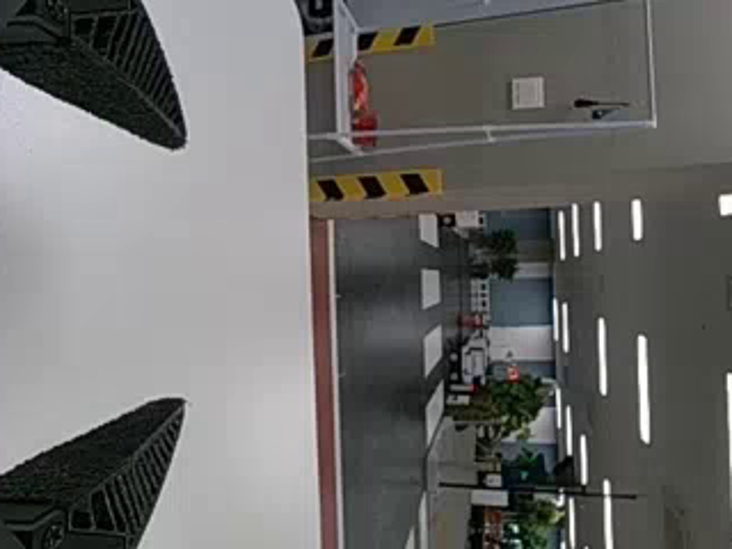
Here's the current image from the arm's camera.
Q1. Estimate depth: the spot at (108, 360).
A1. about 29.3 cm

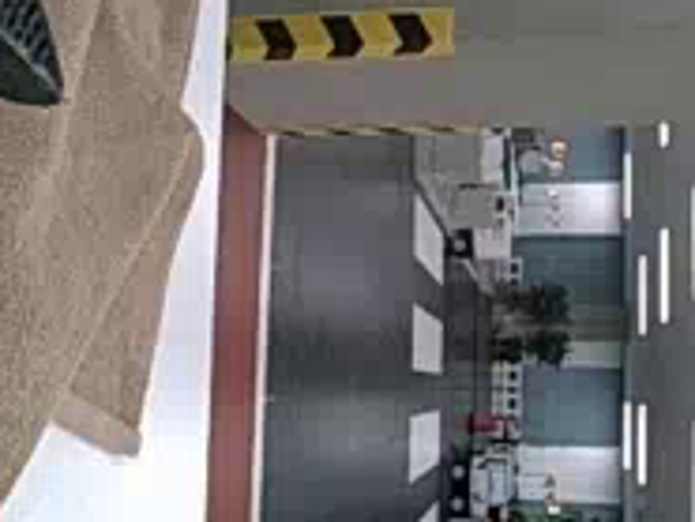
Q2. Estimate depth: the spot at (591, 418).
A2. about 848.9 cm

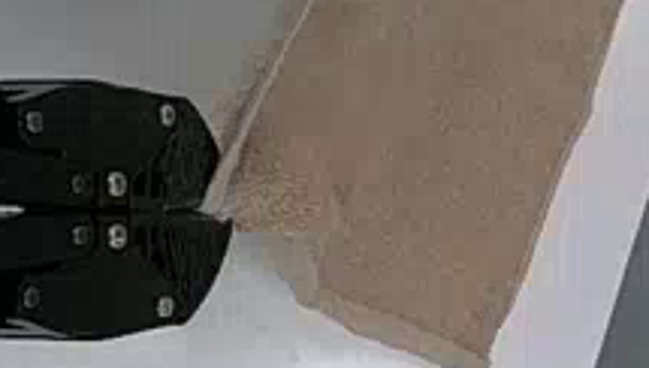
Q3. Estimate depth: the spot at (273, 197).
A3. about 33.1 cm

